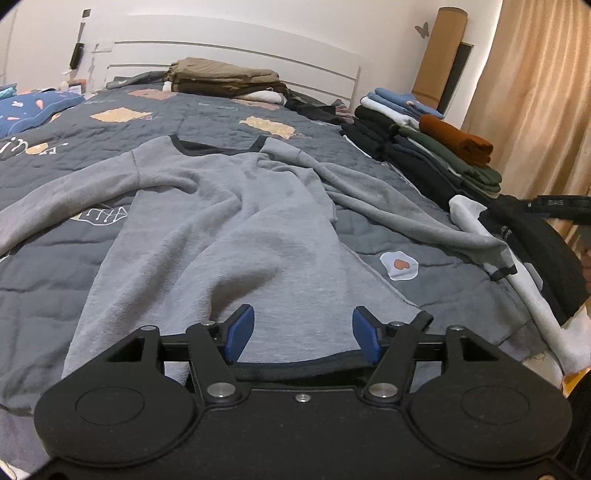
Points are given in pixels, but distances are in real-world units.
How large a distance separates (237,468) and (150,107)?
3.801 ft

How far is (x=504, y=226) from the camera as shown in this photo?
502mm

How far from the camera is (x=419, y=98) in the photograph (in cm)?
184.4

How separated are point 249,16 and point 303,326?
194.8cm

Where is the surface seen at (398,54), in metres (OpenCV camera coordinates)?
(0.776, -1.537, 1.771)

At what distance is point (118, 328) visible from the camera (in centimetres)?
18.0

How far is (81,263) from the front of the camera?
22.4 cm

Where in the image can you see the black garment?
(543, 254)

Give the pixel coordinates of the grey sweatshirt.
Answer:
(229, 229)

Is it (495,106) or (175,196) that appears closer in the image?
(175,196)

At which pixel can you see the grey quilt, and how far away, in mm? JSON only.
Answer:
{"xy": [229, 122], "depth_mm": 862}

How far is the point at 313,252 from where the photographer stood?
313 mm

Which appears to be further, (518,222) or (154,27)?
(154,27)

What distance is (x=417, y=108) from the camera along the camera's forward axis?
2.680 ft

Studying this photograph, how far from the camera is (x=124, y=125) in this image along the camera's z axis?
61.8 centimetres

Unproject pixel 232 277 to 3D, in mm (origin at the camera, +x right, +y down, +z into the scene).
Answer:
(-61, 30, 232)

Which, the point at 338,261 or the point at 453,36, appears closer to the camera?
the point at 338,261

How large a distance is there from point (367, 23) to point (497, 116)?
45.93 inches

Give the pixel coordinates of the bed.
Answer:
(55,277)

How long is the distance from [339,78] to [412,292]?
1.895m

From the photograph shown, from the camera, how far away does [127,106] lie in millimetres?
836
